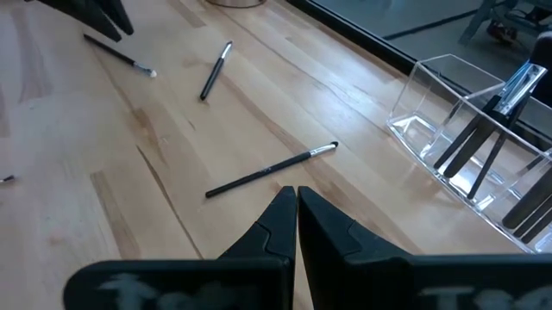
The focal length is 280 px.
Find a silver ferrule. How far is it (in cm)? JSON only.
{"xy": [520, 85], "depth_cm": 23.8}
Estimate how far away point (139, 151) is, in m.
0.257
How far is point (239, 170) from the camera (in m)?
0.254
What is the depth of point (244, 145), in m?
0.274
